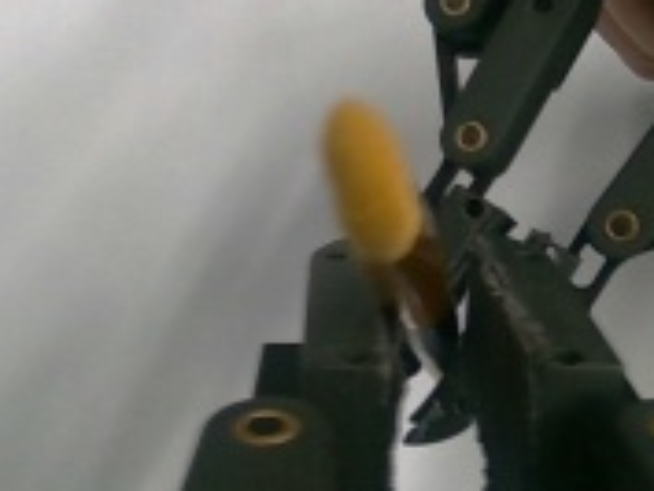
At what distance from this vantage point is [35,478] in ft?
0.633

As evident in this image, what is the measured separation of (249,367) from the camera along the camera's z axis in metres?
0.218

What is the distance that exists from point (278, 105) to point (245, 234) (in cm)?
4.9

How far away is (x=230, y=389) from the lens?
8.45 inches

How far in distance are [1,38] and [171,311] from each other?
0.102 meters

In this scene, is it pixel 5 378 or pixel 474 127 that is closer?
pixel 474 127

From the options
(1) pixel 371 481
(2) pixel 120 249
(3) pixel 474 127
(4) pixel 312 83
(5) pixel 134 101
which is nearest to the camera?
(1) pixel 371 481

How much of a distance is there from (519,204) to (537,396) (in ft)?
0.647

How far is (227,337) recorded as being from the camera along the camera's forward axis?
22.1 cm

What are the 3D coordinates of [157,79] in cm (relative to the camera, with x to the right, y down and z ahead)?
(-5.3, -5.2, 25.4)

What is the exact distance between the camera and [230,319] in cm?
22.4

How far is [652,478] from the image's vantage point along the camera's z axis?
2.39 inches

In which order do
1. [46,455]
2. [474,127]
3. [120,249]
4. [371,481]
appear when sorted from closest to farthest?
[371,481], [474,127], [46,455], [120,249]

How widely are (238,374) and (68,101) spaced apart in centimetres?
9.8

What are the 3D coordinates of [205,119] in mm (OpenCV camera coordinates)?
(-38, -39, 251)

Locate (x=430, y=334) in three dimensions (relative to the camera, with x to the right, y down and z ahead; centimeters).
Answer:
(1.4, 1.2, 10.5)

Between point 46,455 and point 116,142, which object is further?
point 116,142

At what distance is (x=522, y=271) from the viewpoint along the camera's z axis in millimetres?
99

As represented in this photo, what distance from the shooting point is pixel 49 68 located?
24.6 centimetres

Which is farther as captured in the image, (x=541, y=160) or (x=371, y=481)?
(x=541, y=160)

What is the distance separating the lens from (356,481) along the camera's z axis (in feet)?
0.250

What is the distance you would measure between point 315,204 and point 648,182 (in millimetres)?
133

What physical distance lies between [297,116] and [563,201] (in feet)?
0.311
